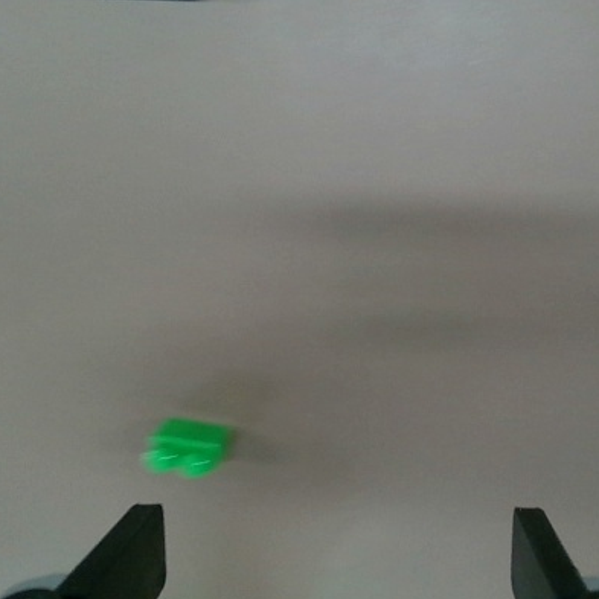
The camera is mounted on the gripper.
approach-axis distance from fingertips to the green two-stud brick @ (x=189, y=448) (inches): 16
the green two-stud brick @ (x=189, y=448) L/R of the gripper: left
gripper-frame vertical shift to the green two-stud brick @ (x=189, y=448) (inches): down 5
